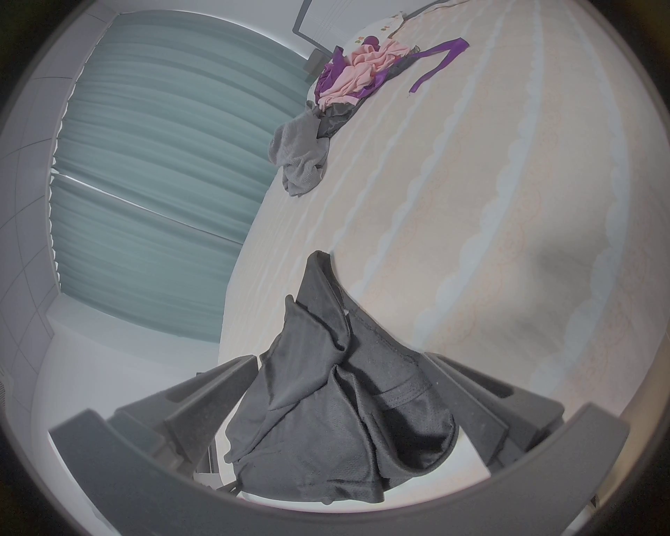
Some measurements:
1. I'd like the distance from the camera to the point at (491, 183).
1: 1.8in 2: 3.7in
2
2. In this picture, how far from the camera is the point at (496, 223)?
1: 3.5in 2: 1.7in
1
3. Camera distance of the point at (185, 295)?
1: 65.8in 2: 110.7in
1
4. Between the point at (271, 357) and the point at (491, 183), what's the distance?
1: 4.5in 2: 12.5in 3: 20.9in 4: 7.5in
2
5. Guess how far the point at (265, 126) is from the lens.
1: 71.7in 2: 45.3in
2
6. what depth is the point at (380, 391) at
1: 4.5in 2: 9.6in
1
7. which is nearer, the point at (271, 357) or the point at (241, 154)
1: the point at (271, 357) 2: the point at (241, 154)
1
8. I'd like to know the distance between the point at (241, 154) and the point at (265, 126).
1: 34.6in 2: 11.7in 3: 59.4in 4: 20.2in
2
